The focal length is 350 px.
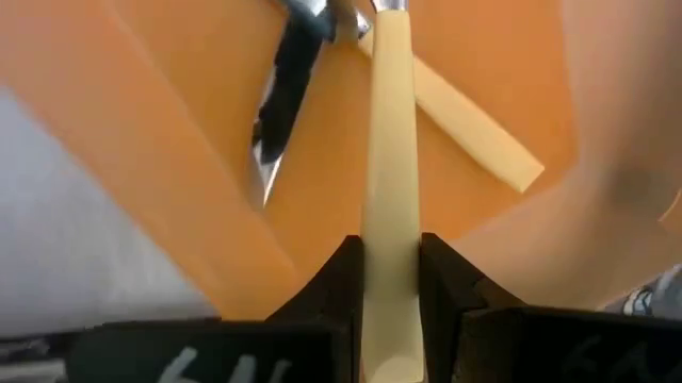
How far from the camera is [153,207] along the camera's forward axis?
0.153 metres

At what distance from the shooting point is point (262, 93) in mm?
144

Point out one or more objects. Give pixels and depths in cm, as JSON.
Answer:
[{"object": "pale yellow-handled utensil", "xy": [390, 160], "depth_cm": 10.7}]

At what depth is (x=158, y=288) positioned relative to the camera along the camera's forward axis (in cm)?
17.0

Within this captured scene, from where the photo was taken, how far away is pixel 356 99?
0.156m

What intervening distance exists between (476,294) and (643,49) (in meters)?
0.209

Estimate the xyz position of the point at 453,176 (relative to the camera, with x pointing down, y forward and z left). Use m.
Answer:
(-0.009, 0.187, -0.059)

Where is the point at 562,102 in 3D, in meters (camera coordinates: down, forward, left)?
(-0.049, 0.184, -0.116)

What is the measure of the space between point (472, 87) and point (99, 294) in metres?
0.206

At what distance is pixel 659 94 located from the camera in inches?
7.74

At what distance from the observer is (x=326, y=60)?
145 millimetres

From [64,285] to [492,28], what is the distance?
0.231m

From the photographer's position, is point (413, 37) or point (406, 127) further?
point (413, 37)

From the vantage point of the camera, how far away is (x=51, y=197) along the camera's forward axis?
141mm

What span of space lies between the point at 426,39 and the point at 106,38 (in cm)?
12.8

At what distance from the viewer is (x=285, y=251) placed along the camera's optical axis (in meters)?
0.177

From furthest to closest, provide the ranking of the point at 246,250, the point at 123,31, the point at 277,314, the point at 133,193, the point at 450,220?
the point at 450,220, the point at 246,250, the point at 133,193, the point at 123,31, the point at 277,314

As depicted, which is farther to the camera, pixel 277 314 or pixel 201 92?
pixel 201 92
